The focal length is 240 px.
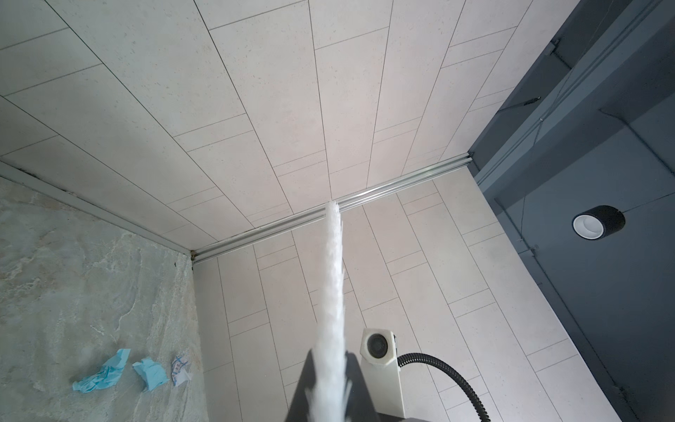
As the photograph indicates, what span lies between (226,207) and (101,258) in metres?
0.268

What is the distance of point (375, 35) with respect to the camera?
0.380 m

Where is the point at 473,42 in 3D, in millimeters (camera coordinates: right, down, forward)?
(288, -331, 461)

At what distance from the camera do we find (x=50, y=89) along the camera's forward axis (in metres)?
0.294

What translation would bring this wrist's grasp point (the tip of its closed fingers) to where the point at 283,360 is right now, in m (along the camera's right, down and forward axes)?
(-0.123, 0.315, 0.585)

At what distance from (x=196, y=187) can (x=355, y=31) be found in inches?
16.60

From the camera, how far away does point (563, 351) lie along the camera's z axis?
648mm

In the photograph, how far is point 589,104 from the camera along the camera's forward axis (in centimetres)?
141.4

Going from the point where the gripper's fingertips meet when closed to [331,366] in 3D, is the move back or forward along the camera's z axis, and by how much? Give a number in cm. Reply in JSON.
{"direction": "back", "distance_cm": 2.0}

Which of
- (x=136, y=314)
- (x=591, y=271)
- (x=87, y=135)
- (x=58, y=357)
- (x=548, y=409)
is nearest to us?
(x=58, y=357)

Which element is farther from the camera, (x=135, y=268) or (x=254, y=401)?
(x=254, y=401)

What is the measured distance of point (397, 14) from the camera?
1.190ft

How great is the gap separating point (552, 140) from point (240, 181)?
2.122m

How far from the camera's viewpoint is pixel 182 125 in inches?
15.55

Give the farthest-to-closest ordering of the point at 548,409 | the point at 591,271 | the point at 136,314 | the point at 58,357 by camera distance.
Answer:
the point at 591,271
the point at 548,409
the point at 136,314
the point at 58,357

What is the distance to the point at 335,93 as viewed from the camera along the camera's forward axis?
446 mm

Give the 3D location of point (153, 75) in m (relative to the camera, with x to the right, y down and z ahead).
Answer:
(-0.235, -0.190, 0.322)

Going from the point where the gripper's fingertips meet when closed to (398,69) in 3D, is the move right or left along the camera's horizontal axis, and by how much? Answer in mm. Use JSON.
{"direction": "right", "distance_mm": 138}

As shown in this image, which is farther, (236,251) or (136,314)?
(236,251)

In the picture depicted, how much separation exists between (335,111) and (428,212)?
485 mm

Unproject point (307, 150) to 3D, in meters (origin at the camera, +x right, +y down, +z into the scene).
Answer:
(-0.046, -0.160, 0.551)

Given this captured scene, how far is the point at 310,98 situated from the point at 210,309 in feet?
2.101

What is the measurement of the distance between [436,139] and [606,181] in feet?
5.900

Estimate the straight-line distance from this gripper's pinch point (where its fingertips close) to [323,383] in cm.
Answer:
2.4

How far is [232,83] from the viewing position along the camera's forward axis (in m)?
0.365

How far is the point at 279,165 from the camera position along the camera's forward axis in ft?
1.835

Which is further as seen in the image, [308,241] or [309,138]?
[308,241]
